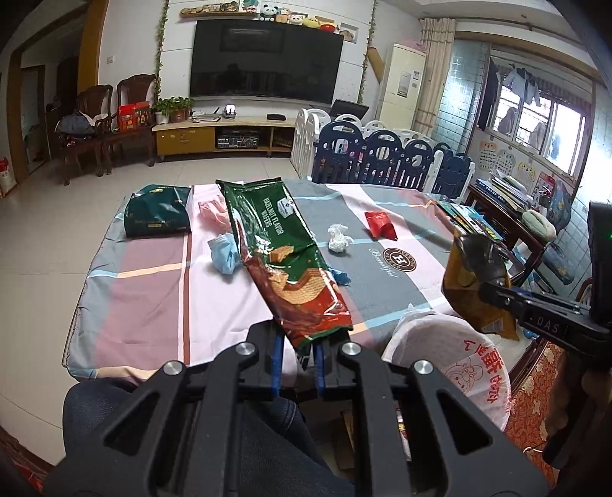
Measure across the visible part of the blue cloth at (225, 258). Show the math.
Actual span ≈ 6.6 cm
Edges: (218, 235), (230, 274)
Apparent span = √((230 − 218)² + (274 − 235)²) = 41 px
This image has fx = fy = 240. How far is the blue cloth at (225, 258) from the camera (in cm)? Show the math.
Depth = focal length × actual span / apparent span = 240 × 6.6 / 41 = 38.6 cm
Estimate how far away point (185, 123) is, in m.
1.911
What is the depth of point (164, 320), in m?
0.295
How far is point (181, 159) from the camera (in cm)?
213.6
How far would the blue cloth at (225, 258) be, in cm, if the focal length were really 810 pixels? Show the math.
Depth = focal length × actual span / apparent span = 810 × 6.6 / 41 = 130.4 cm
